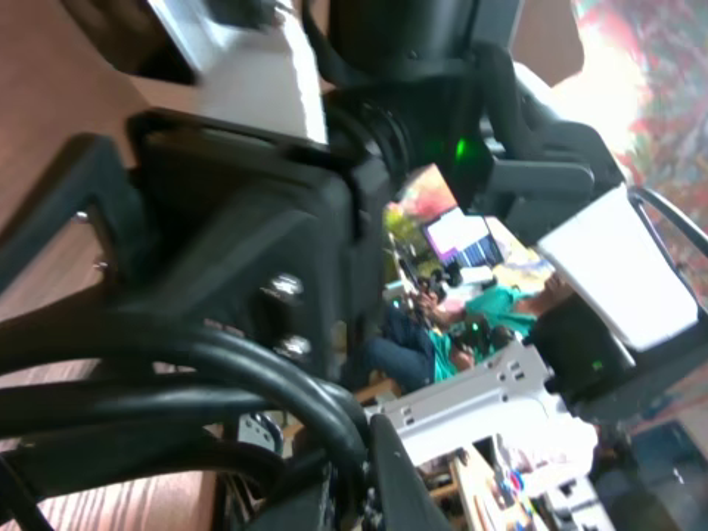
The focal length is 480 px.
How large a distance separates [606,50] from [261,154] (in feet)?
8.568

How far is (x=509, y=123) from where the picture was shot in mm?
200

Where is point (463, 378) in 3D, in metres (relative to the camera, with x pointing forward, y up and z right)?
(0.426, -0.101, 0.098)

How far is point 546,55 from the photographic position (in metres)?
0.782

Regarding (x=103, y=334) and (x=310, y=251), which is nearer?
(x=103, y=334)

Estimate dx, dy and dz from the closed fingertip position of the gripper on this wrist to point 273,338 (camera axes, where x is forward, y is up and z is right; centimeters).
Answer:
(3.2, 1.5, -2.1)

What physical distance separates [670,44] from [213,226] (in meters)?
2.757

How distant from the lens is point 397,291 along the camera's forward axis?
2.226 meters

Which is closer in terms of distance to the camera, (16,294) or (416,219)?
(16,294)

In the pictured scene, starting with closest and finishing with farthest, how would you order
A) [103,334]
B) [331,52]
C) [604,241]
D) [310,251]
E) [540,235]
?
[103,334]
[310,251]
[331,52]
[540,235]
[604,241]

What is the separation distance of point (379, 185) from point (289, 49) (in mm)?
45

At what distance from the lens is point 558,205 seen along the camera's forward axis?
0.734 feet

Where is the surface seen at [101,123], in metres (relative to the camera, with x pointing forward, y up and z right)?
(0.613, 0.183, -0.326)

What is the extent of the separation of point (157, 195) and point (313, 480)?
111 mm

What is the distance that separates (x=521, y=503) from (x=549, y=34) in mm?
1616

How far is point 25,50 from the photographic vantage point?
543mm

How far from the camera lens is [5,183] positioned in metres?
0.433

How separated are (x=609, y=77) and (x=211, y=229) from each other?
267.2cm

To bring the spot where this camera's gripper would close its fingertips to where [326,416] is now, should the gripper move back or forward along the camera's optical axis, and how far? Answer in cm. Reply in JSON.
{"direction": "back", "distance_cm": 2.1}

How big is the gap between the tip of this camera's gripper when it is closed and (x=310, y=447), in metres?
0.020

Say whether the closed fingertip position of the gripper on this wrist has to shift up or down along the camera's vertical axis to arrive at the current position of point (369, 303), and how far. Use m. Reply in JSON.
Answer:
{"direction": "up", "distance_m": 0.022}

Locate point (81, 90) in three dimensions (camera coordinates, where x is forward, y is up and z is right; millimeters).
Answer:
(607, 223, -348)

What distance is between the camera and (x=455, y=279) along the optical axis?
2291mm

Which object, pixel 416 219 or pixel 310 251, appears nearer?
pixel 310 251

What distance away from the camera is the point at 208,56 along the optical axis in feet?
0.431

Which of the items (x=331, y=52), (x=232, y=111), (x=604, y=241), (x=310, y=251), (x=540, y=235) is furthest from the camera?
(x=604, y=241)

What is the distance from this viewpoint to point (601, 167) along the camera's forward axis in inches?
8.82
